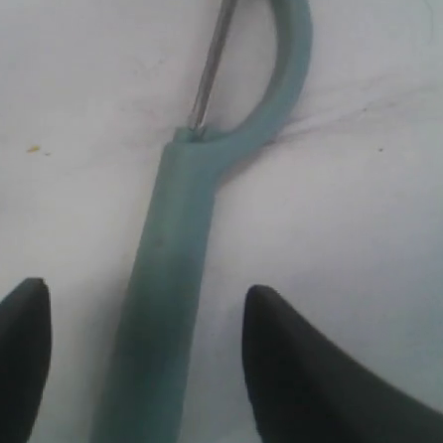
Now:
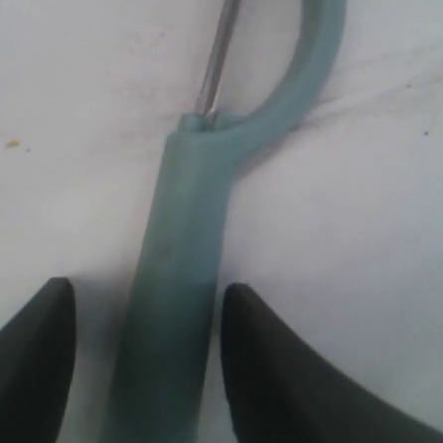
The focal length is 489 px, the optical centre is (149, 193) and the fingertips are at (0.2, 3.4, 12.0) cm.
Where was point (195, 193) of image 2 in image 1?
[185, 193]
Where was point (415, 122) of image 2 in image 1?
[373, 140]
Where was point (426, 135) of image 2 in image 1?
[381, 151]
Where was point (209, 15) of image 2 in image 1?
[201, 46]
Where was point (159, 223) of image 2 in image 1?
[154, 219]
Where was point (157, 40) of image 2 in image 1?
[157, 65]
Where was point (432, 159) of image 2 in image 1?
[387, 170]
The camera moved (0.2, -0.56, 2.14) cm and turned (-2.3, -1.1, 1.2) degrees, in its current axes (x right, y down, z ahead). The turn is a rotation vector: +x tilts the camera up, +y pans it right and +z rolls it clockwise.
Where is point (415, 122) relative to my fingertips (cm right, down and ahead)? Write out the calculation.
Same point in image 1: (373, 140)
Lens distortion: small
Corrected for the turn = (373, 140) rotated by (2.3, 1.1, -1.2) degrees = (384, 115)
Shift in x = 384 - 415 = -31 px
Pixels from centre = 384 - 149 = 235 px
Depth = (focal length × move right - pixels from centre × move ahead) / shift = (489 × 0.2 - 235 × 2.14) / (-31) = (97.8 - 502.9) / (-31) = -405.1 / (-31) = 13.1 cm
Right of the camera = (x - centre x) × depth / focal length = (415 - 149) × 13.1 / 489 = 7.1 cm
Down from the camera = (y - centre y) × depth / focal length = (122 - 193) × 13.1 / 489 = -1.9 cm
Offset = (right, down, depth) - fingertips = (7.1, -1.9, 13.1) - (0.2, 3.4, 12.0) = (6.9, -5.3, 1.1) cm
If I closed now, would that point be between the fingertips? no
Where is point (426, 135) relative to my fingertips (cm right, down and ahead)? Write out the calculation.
Same point in image 1: (381, 151)
Lens distortion: small
Corrected for the turn = (381, 151) rotated by (2.3, 1.1, -1.2) degrees = (393, 126)
Shift in x = 393 - 426 = -33 px
Pixels from centre = 393 - 149 = 244 px
Depth = (focal length × move right - pixels from centre × move ahead) / shift = (489 × 0.2 - 244 × 2.14) / (-33) = (97.8 - 522.16) / (-33) = -424.36 / (-33) = 12.9 cm
Right of the camera = (x - centre x) × depth / focal length = (426 - 149) × 12.9 / 489 = 7.3 cm
Down from the camera = (y - centre y) × depth / focal length = (135 - 193) × 12.9 / 489 = -1.5 cm
Offset = (right, down, depth) - fingertips = (7.3, -1.5, 12.9) - (0.2, 3.4, 12.0) = (7.1, -4.9, 0.9) cm
If I closed now, would that point be between the fingertips? no
